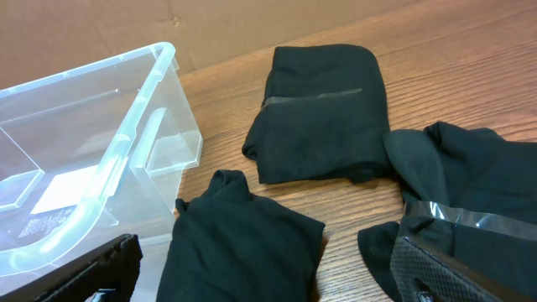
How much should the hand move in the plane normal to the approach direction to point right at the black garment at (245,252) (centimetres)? It's 1.6 cm left and 8.4 cm down.
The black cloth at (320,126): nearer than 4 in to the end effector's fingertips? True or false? False
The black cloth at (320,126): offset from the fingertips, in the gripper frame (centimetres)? You'd move 5.7 cm right, 2.8 cm down and 20.9 cm forward.
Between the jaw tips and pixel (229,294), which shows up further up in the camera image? In the camera image, the jaw tips appear further up.
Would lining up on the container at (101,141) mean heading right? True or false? False
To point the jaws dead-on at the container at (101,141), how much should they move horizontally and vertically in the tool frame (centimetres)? The alignment correction needed for the container at (101,141) in the gripper's own frame is 25.1 cm left and 8.7 cm down.
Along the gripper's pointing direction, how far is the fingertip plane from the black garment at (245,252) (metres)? It's 0.083 m.
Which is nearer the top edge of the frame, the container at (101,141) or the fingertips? The container at (101,141) is closer to the top edge than the fingertips.
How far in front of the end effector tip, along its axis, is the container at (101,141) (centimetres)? Something like 30.5 cm.
